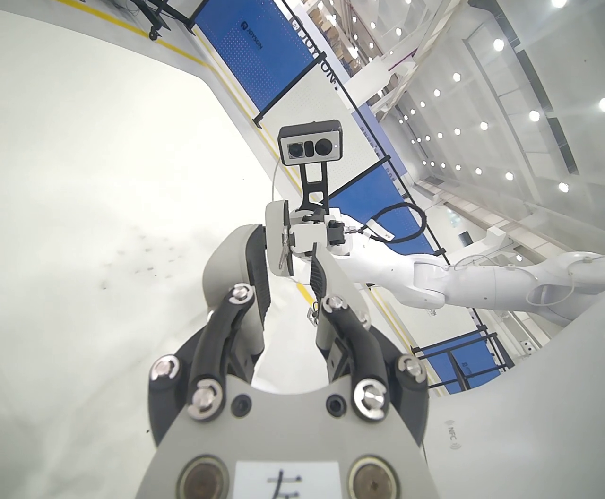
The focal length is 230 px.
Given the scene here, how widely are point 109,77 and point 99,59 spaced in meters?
0.04

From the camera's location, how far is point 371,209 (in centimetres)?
316.3

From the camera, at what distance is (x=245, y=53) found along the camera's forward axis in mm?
2637

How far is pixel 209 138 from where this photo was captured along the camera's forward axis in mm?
509

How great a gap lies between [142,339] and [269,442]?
8.96 inches

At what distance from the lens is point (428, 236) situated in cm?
329.3

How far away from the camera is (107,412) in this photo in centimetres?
17.4

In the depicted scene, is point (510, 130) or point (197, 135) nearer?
point (197, 135)

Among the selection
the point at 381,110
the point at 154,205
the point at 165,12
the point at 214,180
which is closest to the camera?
the point at 154,205

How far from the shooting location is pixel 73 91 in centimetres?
27.0

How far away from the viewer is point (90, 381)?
0.570ft

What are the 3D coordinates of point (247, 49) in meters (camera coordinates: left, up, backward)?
(0.564, 2.428, -2.616)

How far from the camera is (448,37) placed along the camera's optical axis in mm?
4423

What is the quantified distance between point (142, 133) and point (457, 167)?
8.18 metres

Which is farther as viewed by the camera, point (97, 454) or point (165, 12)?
point (165, 12)

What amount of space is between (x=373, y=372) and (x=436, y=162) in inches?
334.11

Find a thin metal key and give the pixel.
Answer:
[283, 253]

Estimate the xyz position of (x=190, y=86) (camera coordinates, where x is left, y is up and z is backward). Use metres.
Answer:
(0.259, 0.409, -0.544)
